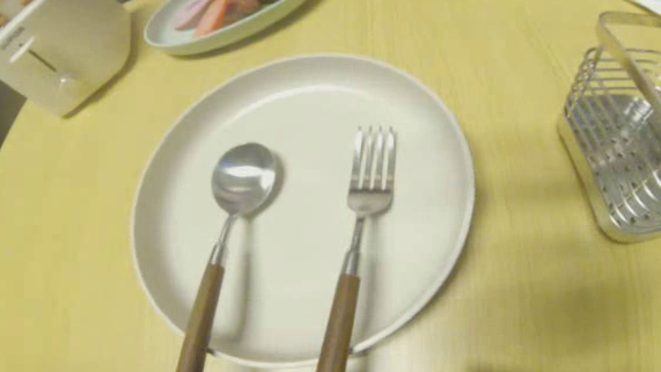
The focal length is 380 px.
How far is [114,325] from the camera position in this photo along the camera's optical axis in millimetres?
225

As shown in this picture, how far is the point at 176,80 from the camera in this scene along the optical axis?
34.8cm

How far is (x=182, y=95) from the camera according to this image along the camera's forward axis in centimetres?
33.0

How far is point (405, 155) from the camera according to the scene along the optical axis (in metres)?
0.230

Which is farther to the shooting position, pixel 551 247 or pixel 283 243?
pixel 283 243

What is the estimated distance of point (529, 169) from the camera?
0.699ft

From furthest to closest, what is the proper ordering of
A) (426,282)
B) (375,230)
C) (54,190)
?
1. (54,190)
2. (375,230)
3. (426,282)

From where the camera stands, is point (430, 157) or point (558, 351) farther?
point (430, 157)

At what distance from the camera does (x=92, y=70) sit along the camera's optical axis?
370 millimetres

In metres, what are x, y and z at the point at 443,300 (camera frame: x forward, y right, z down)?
(0.183, 0.059, 0.067)

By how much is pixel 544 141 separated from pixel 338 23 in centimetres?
22.7

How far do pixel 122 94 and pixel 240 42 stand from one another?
14.7 centimetres

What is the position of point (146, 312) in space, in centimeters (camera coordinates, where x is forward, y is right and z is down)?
(22.4, -12.8, 9.2)

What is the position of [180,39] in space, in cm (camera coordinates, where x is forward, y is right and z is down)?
(38.5, -17.3, -19.9)

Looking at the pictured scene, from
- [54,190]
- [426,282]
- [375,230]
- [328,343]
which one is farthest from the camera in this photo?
[54,190]

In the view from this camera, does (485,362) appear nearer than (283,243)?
Yes

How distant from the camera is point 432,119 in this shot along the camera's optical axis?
22.7 cm

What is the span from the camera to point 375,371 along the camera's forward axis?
0.171 m

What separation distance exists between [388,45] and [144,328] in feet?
1.018

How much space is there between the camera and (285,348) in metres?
0.176

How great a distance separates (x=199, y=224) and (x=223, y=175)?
40 millimetres

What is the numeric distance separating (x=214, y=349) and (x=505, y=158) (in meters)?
0.213

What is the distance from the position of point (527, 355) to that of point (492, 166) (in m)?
0.129
